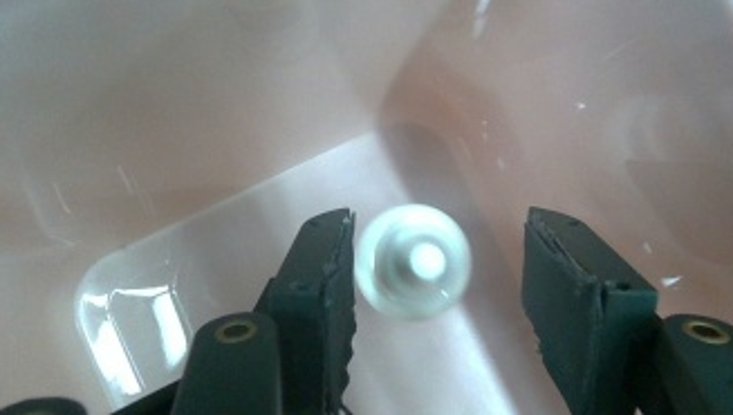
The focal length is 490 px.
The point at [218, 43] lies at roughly 18.6 cm from the camera.
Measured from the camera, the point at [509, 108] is 18.2 cm away.
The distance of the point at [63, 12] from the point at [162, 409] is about 17.3 cm.
